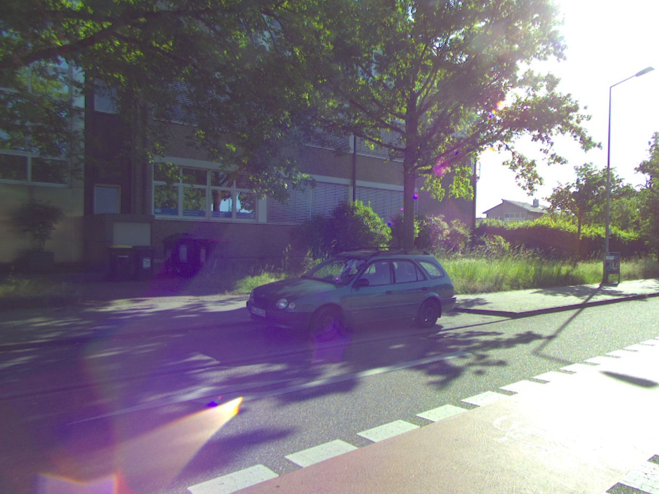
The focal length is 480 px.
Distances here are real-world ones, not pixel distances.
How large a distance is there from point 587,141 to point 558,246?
12043 mm

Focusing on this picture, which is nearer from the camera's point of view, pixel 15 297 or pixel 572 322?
pixel 15 297

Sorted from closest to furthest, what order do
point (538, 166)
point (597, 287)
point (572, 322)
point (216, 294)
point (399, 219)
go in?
point (572, 322) < point (216, 294) < point (597, 287) < point (538, 166) < point (399, 219)

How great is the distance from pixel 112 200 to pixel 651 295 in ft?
64.5

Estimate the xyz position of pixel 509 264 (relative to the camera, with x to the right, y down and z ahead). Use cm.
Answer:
(653, 61, 1699)

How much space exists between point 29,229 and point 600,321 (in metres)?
15.5

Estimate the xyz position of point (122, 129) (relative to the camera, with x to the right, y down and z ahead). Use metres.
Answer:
(-5.26, -2.90, 12.66)

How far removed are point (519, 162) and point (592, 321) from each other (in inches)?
391

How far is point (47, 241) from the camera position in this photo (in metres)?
17.0

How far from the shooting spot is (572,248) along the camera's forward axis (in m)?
27.4

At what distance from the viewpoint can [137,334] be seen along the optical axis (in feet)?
25.6

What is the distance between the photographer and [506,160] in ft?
60.9

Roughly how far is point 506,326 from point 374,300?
119 inches

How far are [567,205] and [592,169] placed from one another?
205cm

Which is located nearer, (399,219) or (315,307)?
(315,307)

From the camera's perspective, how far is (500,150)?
718 inches

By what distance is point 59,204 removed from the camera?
17226mm

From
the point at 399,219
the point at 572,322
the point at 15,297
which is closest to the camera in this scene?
the point at 15,297

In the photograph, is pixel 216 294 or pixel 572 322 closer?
pixel 572 322

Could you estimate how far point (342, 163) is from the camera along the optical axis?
81.4 feet

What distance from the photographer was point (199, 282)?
528 inches

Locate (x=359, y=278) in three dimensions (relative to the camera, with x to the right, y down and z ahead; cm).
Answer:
(62, 60, 957)

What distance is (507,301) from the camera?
1239 cm
